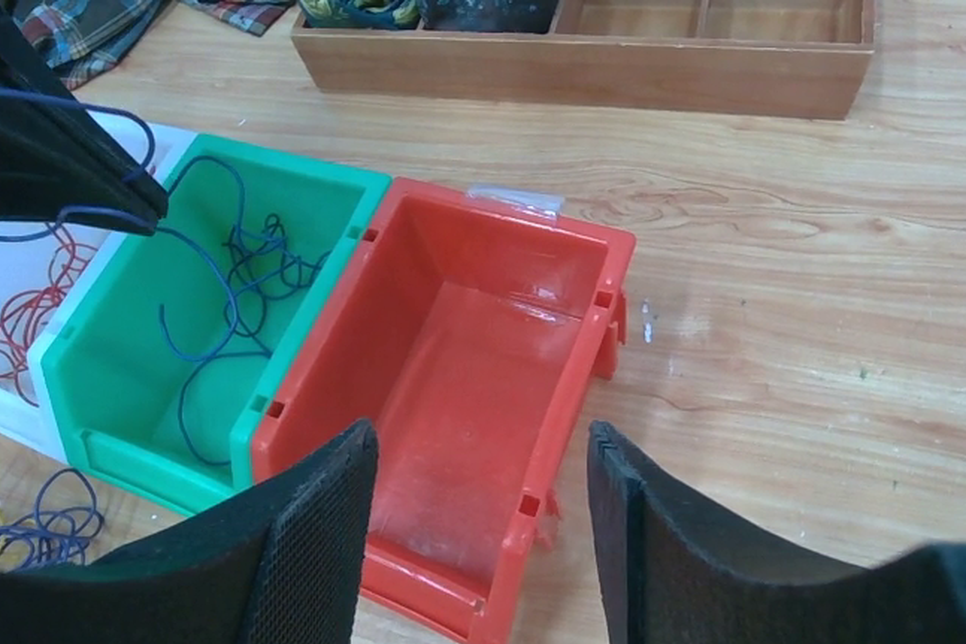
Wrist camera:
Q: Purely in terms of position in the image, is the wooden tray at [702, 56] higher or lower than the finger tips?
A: higher
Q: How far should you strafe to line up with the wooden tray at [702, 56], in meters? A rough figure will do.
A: 0.11 m to the right
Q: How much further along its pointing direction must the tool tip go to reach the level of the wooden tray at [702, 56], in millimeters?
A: 277 mm
